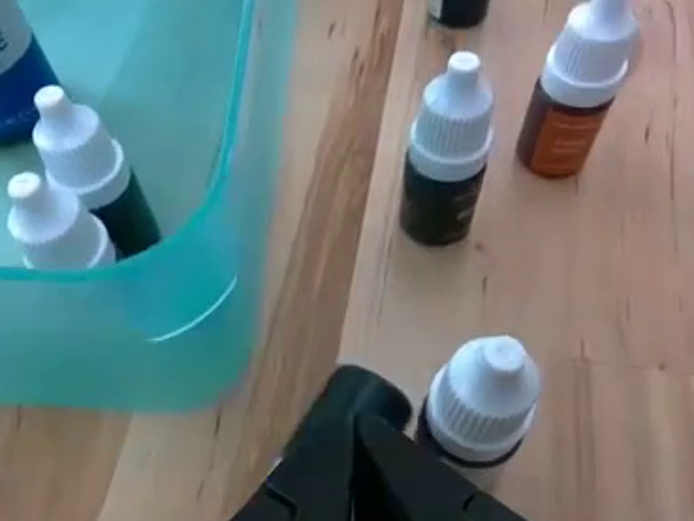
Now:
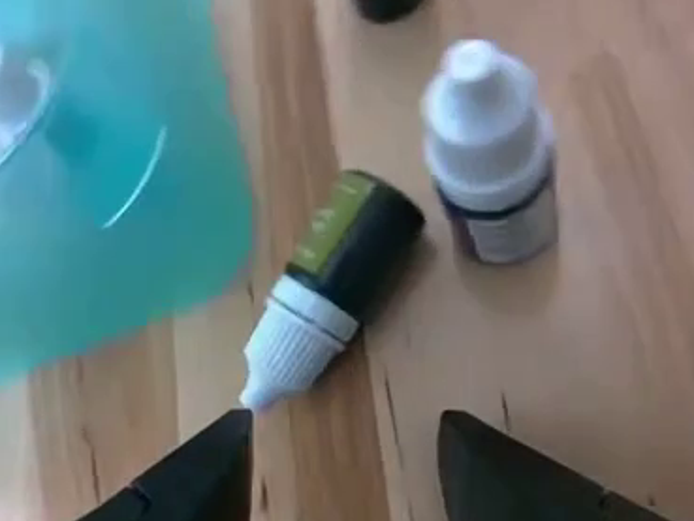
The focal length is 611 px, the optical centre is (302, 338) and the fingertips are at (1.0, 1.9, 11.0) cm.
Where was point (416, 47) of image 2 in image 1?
[438, 279]
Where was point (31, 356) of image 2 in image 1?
out of view
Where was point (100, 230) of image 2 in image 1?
[133, 342]
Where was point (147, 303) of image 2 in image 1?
[119, 393]
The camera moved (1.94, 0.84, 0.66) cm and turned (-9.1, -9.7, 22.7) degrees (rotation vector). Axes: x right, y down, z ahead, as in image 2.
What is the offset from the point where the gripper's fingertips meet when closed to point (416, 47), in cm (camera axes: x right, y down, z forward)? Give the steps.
Match in image 1: (438, 279)
Lens distortion: small
With the camera's turn undone = (438, 279) rotated by (9.1, 9.7, -22.7) degrees = (499, 101)
Parallax in x = 499 − 416 = 83 px
Pixels from centre = 499 − 302 = 197 px
Depth = (focal length × move right − pixels from centre × move ahead) / parallax = (611 × 1.94 − 197 × 0.66) / 83 = (1185.34 − 130.02) / 83 = 1055.32 / 83 = 12.7 cm
Right of the camera = (x − centre x) × depth / focal length = (416 − 302) × 12.7 / 611 = 2.4 cm
Down from the camera = (y − centre y) × depth / focal length = (47 − 338) × 12.7 / 611 = -6.0 cm
Offset = (right, down, depth) − fingertips = (2.4, -6.0, 12.7) − (1.0, 1.9, 11.0) = (1.4, -7.9, 1.7) cm
Would the fingertips close on that exact spot? no
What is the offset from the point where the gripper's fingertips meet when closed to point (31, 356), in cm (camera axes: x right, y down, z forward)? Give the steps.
Match in image 1: out of view, so can't triangulate
Depth by eye ≈ 14.1 cm
Right of the camera = (x − centre x) × depth / focal length = (31 − 302) × 14.1 / 611 = -6.3 cm
Down from the camera = (y − centre y) × depth / focal length = (356 − 338) × 14.1 / 611 = 0.4 cm
Offset = (right, down, depth) − fingertips = (-6.3, 0.4, 14.1) − (1.0, 1.9, 11.0) = (-7.3, -1.5, 3.1) cm
Would the fingertips close on that exact spot? no
